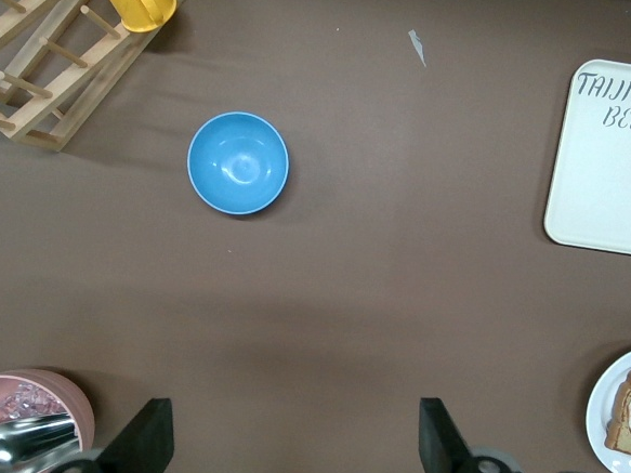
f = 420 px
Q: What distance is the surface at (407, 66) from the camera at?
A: approx. 598 millimeters
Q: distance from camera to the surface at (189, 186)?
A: approx. 614 millimeters
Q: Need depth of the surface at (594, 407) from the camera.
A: approx. 605 millimeters
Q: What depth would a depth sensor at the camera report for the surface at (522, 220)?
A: approx. 610 millimeters
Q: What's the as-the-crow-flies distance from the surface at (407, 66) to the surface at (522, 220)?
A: approx. 278 millimeters
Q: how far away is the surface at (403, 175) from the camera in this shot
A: approx. 608 millimeters
